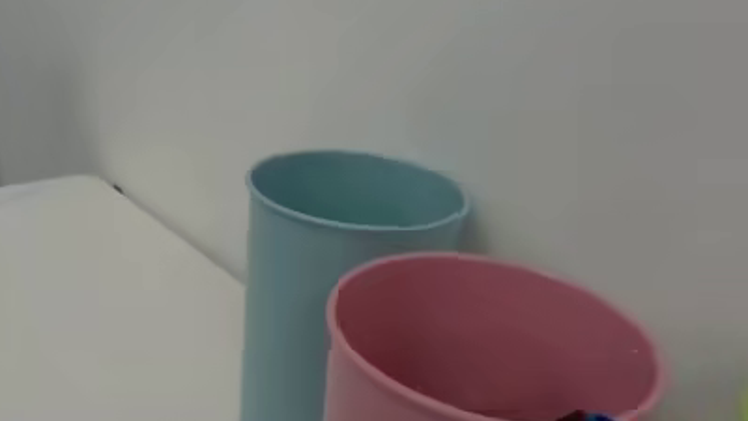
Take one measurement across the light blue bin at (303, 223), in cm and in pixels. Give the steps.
Real span ≈ 22.4 cm
Edges: (242, 395), (383, 157)
Span in the image = √((383 - 242)² + (395 - 157)²) = 277 px
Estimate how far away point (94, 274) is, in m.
0.861
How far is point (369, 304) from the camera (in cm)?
42.4
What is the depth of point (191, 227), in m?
0.939
